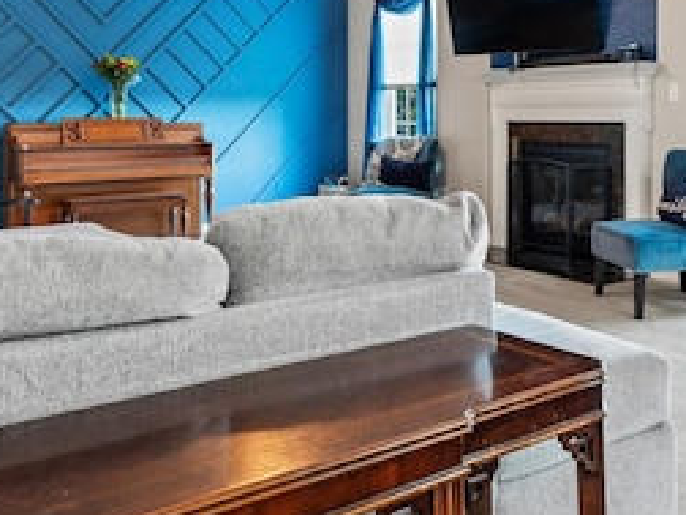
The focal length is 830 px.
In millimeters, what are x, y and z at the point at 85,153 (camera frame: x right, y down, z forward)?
(-1767, -759, 6106)

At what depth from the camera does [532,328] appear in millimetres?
2177

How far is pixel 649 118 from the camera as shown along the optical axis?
4781mm

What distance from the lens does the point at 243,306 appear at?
146 cm

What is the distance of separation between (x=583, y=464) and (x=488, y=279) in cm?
43

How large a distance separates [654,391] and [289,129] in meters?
5.77

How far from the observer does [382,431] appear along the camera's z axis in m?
1.11

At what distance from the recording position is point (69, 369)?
1305 mm

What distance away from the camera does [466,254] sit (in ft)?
5.52

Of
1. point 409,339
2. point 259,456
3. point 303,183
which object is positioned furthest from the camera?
point 303,183

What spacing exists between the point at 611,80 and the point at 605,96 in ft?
0.38

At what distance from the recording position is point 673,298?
4.38 m

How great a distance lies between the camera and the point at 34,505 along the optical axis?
974 millimetres

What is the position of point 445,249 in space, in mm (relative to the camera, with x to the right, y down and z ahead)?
(206, -20, 1643)

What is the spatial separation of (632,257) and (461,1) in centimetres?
258

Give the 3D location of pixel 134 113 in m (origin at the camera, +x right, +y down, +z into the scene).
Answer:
(-1.61, -1.17, 6.76)

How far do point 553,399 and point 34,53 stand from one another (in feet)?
19.6

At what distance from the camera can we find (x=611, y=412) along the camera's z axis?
190 centimetres

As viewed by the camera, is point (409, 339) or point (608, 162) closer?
point (409, 339)

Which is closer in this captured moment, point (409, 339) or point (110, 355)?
point (110, 355)

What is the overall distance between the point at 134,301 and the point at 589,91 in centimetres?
433

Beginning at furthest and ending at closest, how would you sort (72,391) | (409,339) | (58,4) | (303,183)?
1. (303,183)
2. (58,4)
3. (409,339)
4. (72,391)

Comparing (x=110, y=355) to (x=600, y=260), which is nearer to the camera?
(x=110, y=355)
